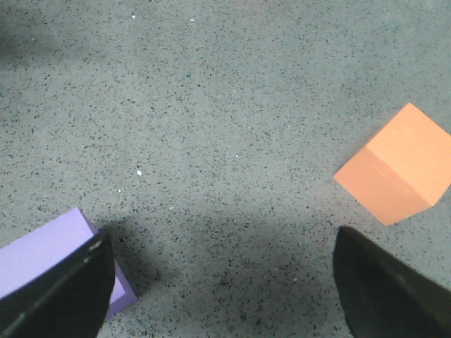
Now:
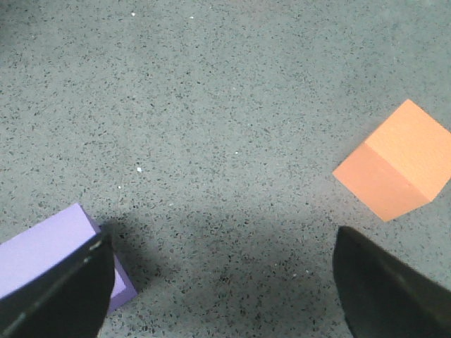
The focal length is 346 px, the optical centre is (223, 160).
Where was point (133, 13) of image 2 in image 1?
[133, 16]
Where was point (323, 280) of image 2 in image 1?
[324, 285]
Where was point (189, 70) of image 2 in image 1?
[190, 73]
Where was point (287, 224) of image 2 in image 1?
[288, 228]
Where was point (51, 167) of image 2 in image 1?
[51, 171]
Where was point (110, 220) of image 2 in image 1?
[110, 224]
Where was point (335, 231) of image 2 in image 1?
[336, 234]
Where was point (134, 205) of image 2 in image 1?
[134, 209]
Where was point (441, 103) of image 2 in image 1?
[442, 106]
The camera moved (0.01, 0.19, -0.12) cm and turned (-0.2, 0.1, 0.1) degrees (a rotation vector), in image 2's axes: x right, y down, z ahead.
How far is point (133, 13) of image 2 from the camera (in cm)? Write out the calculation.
Same point in image 1: (133, 16)
Lens distortion: small
With the camera's turn undone = (133, 16) rotated by (0.2, -0.1, -0.1) degrees = (132, 15)
Parallax in y = 15 - 13 = 2 px, too small to triangulate
Depth by eye ≈ 35.1 cm
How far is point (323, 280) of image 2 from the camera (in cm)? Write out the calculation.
Same point in image 1: (324, 285)
Lens distortion: small
With the camera's turn undone = (324, 285) rotated by (0.2, -0.1, -0.1) degrees = (323, 283)
Parallax in y = 283 - 280 = 3 px, too small to triangulate
Depth by eye ≈ 26.9 cm
